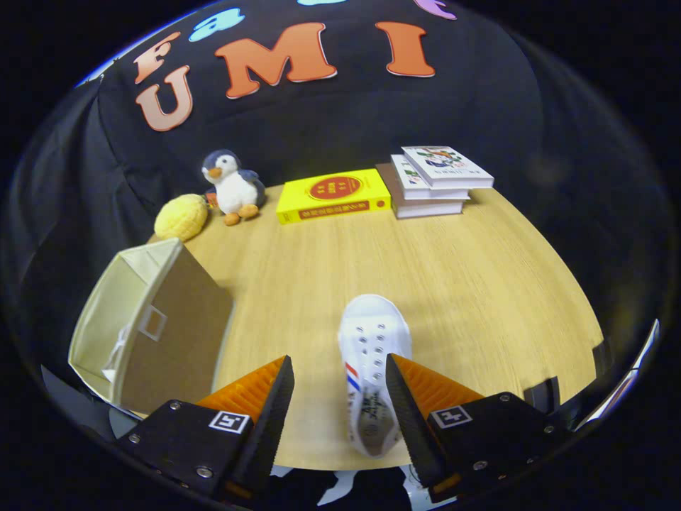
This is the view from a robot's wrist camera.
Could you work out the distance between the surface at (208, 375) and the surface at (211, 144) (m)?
0.852 m

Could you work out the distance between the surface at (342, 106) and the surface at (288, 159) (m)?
0.283 m

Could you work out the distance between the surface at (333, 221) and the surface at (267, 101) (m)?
0.526 m

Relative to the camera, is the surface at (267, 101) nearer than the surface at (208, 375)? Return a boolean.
false

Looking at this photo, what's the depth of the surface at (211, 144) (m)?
0.678 m

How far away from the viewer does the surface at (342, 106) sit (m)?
0.570 m

